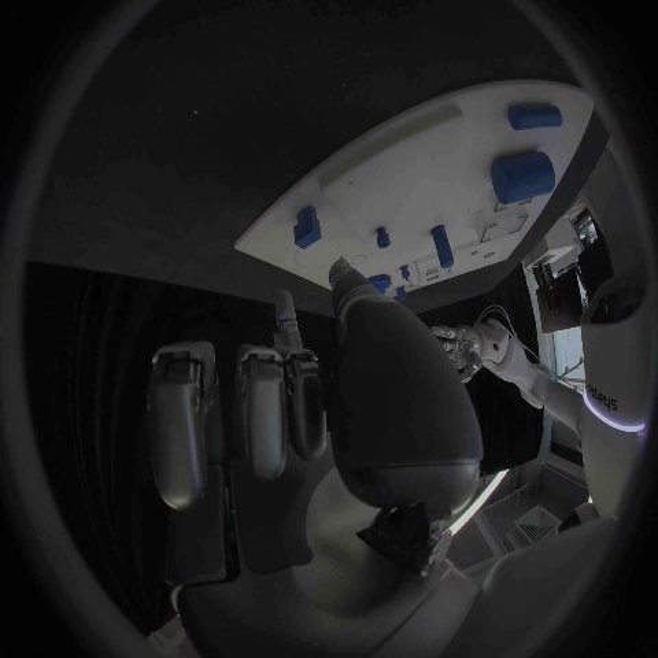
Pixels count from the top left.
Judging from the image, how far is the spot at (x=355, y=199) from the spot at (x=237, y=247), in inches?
5.2 in
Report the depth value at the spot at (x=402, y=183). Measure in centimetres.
12.2 cm
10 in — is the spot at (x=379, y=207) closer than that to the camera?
Yes
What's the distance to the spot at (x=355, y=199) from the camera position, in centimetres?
13.4 cm
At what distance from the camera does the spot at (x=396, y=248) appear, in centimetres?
21.5 cm
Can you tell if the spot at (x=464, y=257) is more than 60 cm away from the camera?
No
